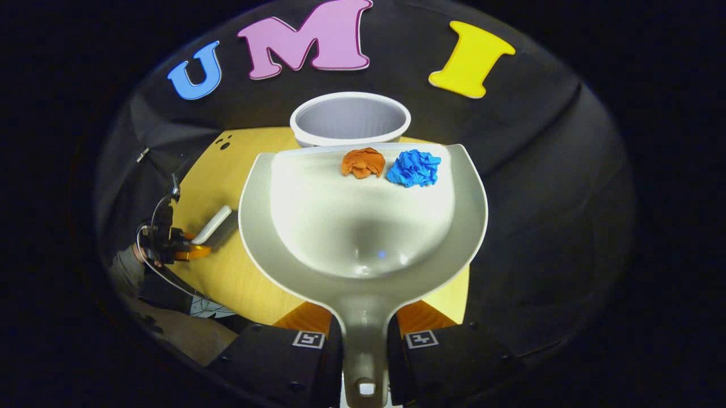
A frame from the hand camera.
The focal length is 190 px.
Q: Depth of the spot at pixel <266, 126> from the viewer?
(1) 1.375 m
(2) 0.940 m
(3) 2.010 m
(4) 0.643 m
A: 4
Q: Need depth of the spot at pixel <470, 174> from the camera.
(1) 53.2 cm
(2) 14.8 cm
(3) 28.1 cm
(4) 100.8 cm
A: 2
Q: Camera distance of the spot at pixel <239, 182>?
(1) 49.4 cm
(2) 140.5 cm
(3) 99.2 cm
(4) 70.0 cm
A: 1
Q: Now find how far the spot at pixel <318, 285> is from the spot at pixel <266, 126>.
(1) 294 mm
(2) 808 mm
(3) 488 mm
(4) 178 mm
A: 2
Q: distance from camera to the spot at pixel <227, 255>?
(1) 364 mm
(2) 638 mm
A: 1
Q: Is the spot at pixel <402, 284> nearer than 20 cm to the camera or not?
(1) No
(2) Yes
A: 2
